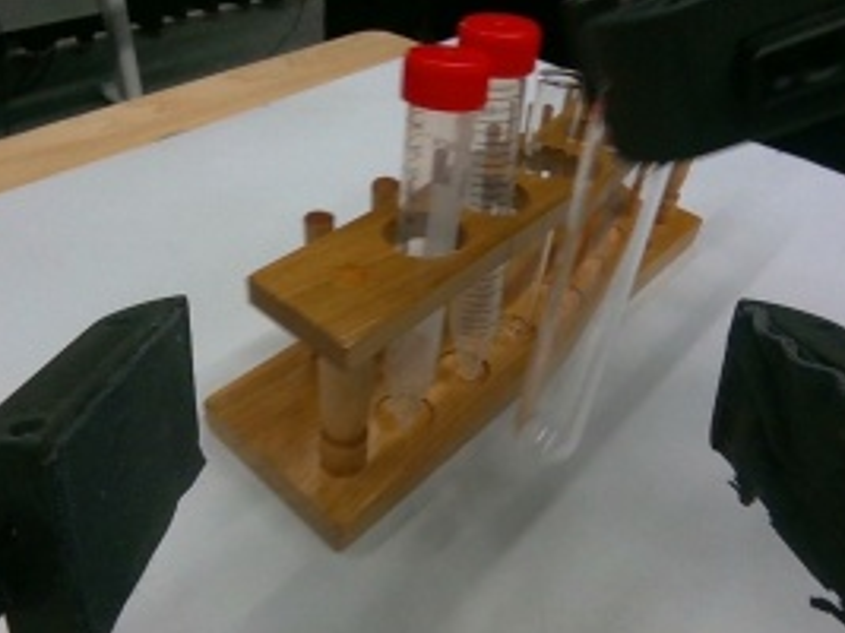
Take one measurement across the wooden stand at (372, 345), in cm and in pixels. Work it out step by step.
Actual size ≈ 12.7 cm
Opposite edges: (251, 466), (540, 178)
Size in pixels = √((540 - 251)² + (466 - 178)²) = 408 px
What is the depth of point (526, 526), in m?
0.22
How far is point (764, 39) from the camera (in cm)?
9.4
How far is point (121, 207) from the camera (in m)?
0.34
